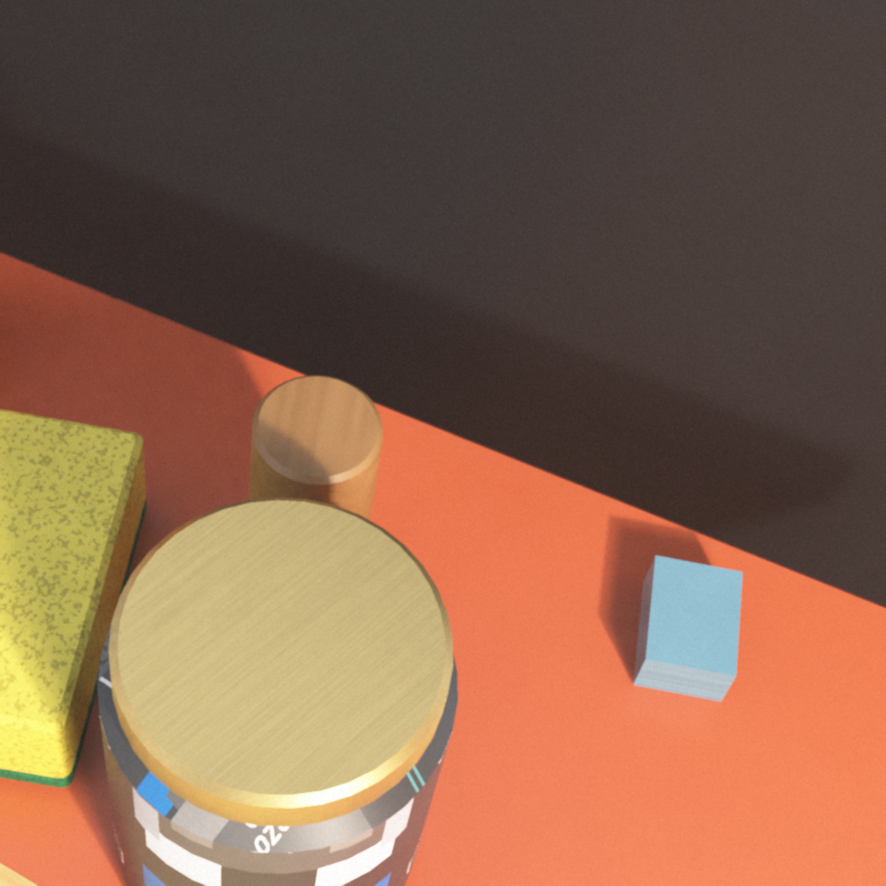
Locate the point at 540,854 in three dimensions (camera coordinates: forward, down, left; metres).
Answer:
(0.481, 0.115, -0.027)

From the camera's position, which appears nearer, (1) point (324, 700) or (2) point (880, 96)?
(1) point (324, 700)

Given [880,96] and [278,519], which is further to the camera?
[880,96]

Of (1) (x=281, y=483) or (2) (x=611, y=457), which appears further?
(2) (x=611, y=457)

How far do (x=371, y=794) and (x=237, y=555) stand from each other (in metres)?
0.062

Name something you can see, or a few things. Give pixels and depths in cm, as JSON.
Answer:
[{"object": "jar", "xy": [275, 702], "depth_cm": 37.0}]

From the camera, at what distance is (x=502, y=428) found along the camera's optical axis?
86.2cm

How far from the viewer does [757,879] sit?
0.485 meters

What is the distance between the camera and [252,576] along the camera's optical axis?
0.386m

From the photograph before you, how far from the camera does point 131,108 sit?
779 mm

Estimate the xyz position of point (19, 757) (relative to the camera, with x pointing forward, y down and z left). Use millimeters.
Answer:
(460, 84, 113)

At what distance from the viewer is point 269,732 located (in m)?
0.366

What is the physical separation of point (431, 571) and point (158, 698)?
0.170 metres

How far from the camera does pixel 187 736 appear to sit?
364 mm

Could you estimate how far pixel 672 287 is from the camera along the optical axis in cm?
73.4

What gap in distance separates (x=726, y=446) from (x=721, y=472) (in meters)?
0.021

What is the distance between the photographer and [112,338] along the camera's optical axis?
56.0 cm

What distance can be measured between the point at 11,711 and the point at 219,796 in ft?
0.349
